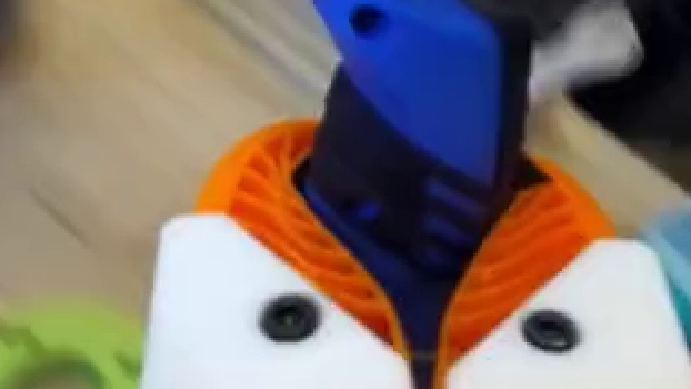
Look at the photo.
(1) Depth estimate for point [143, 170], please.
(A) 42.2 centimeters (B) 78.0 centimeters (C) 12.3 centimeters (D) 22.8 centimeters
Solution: (A) 42.2 centimeters
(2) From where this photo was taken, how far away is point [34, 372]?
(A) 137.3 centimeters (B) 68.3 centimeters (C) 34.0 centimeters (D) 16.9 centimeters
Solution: (C) 34.0 centimeters
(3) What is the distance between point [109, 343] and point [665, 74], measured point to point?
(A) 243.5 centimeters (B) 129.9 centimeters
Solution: (B) 129.9 centimeters
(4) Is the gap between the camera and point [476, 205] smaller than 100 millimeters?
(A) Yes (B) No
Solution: (B) No
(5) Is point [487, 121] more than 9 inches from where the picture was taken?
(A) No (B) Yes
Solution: (A) No
